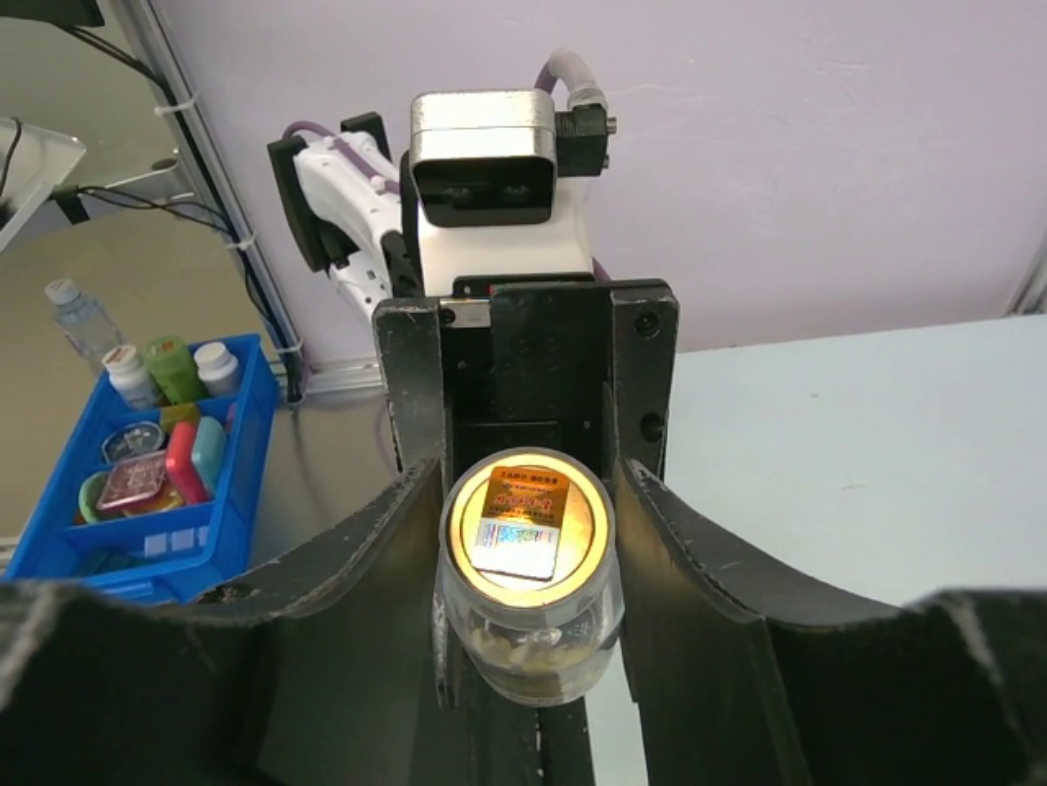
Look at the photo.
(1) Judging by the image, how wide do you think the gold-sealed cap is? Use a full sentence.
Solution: The real-world width of the gold-sealed cap is close to 1.4 in.
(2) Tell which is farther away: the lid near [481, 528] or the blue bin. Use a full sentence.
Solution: Checking the lid near [481, 528] against the blue bin, the farther from the camera turns out to be the blue bin.
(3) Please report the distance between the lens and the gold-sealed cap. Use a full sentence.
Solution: The estimated depth of the gold-sealed cap from the camera is 5.6 in.
